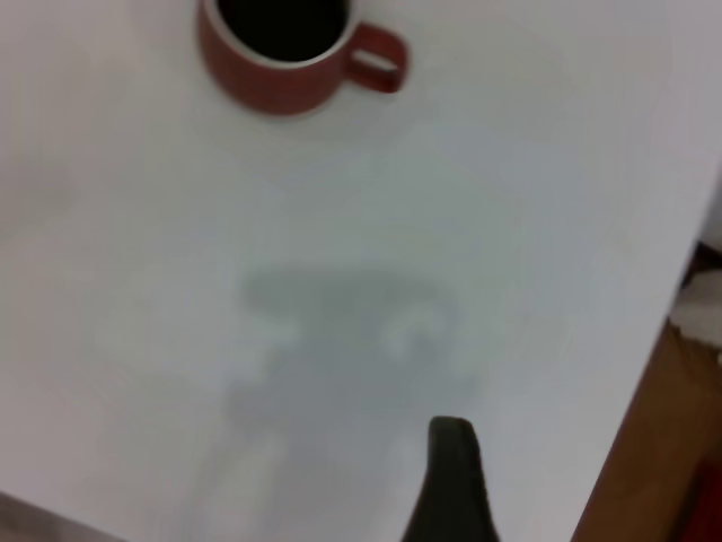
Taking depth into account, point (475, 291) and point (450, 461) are 37.8 centimetres apart.
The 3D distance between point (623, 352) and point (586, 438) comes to 6.7 centimetres.
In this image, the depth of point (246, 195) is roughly 44.8 centimetres.
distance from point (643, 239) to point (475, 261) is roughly 13.1 centimetres
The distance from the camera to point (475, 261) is 47.9 centimetres.
